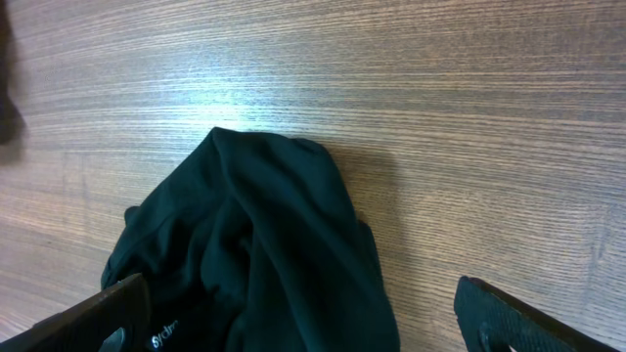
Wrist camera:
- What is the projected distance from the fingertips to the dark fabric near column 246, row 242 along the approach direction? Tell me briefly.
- About 0.122 m, forward only.
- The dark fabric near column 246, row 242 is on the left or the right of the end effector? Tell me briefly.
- Should be left.
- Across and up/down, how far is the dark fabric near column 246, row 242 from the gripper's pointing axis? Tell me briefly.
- Move 0.048 m to the left and 0.073 m down.
